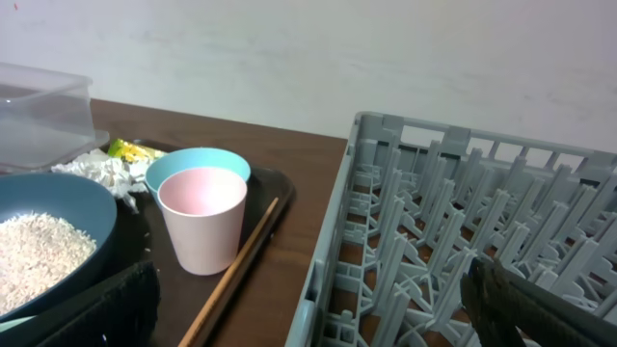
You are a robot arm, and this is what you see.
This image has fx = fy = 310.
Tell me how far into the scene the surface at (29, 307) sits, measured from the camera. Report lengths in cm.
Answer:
The surface at (29, 307) sits about 20.9 centimeters away.
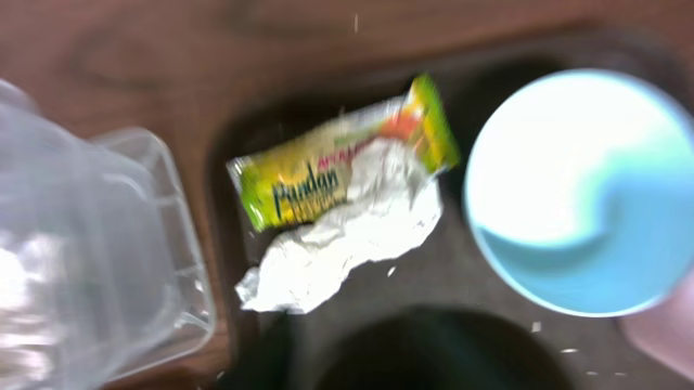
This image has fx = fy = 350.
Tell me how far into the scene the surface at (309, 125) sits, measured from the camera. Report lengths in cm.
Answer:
The surface at (309, 125) sits about 22.8 centimeters away.
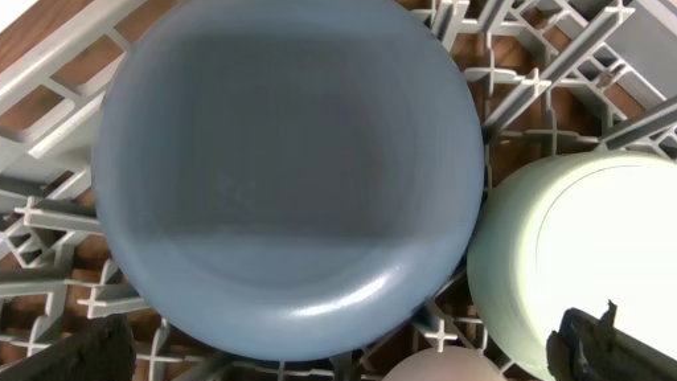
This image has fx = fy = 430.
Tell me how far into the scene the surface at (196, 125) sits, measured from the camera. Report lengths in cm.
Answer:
The surface at (196, 125) sits about 18.2 centimeters away.
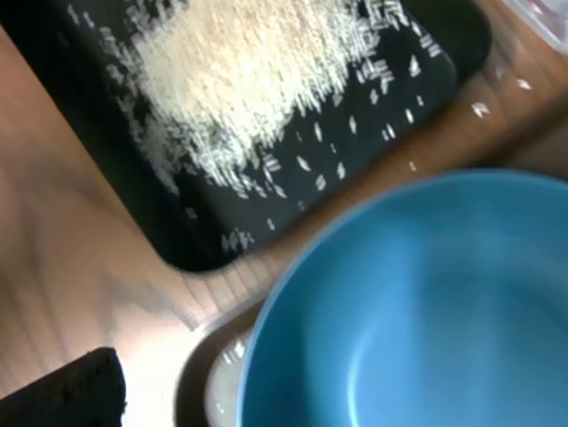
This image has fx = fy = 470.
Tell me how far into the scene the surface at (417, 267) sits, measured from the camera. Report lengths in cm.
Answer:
The surface at (417, 267) sits about 22.7 centimeters away.
